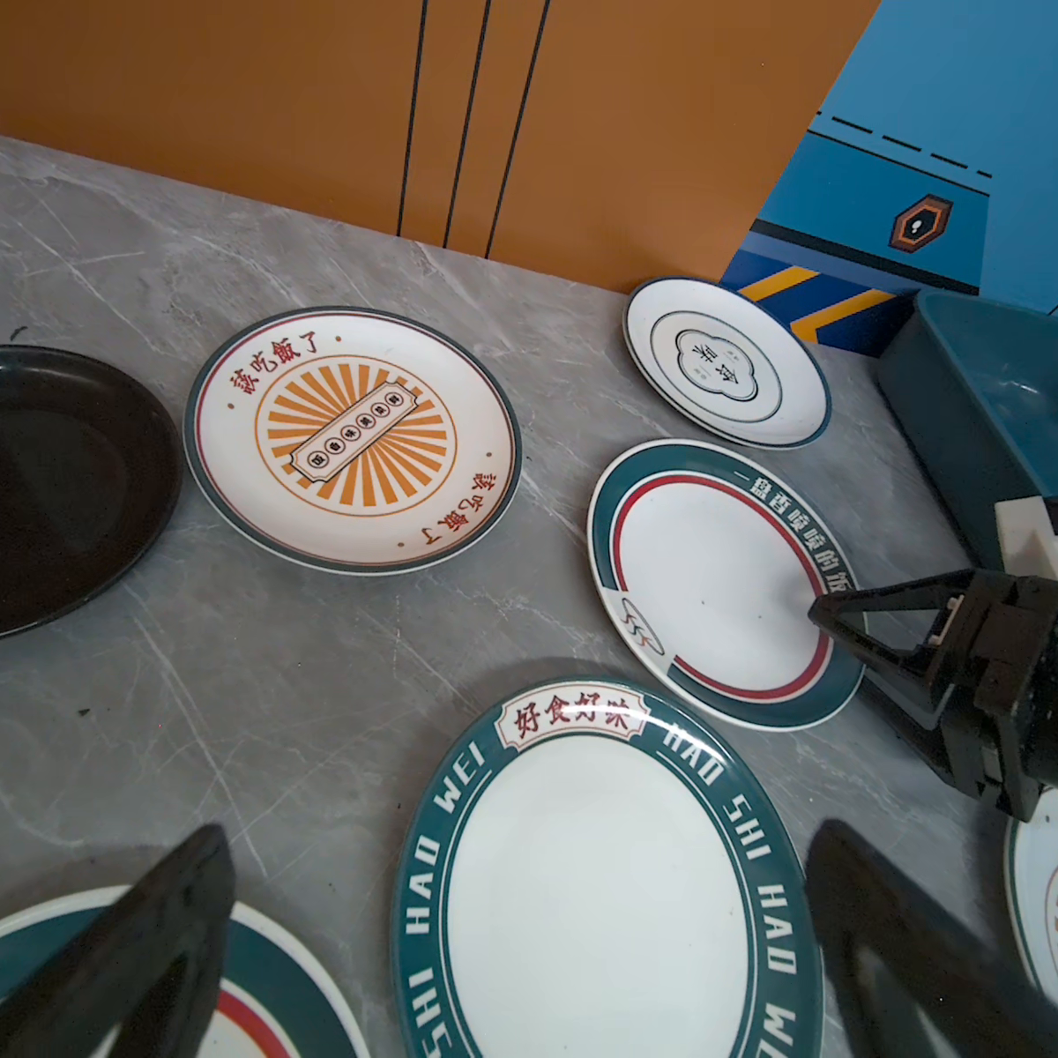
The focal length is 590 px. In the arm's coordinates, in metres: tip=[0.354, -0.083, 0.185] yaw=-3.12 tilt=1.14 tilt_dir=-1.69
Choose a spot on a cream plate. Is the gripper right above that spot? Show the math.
Cream plate: at (353, 438)
Going straight down, the gripper lands at: (399, 933)
Error right in the image ≈ -0.052 m
Error up in the image ≈ 0.221 m
Image right, in the arm's axes = (cos(yaw), sin(yaw)) = (cos(-3.12), sin(-3.12)) = (-1.000, -0.022)
Image up, in the arm's axes = (-sin(yaw), cos(yaw)) = (0.022, -1.000)
Move = error right · image right + error up · image up = -0.052 · (-1.000, -0.022) + 0.221 · (0.022, -1.000) = (0.057, -0.220) m
New position = tip + move = (0.354, -0.083) + (0.057, -0.220) = (0.411, -0.303) m
Distance to move = √(0.057² + (-0.220)²) = 0.227 m
Lined up (within 0.02 m)? 0.227 ≥ 0.02, so no
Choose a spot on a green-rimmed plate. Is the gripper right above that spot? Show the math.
Green-rimmed plate: at (600, 912)
Going straight down, the gripper lands at: (399, 933)
Error right in the image ≈ 0.084 m
Error up in the image ≈ 0.009 m
Image right, in the arm's axes = (cos(yaw), sin(yaw)) = (cos(-3.12), sin(-3.12)) = (-1.000, -0.022)
Image up, in the arm's axes = (-sin(yaw), cos(yaw)) = (0.022, -1.000)
Move = error right · image right + error up · image up = 0.084 · (-1.000, -0.022) + 0.009 · (0.022, -1.000) = (-0.084, -0.011) m
New position = tip + move = (0.354, -0.083) + (-0.084, -0.011) = (0.270, -0.094) m
Distance to move = √((-0.084)² + (-0.011)²) = 0.085 m
Lined up (within 0.02 m)? 0.085 ≥ 0.02, so no
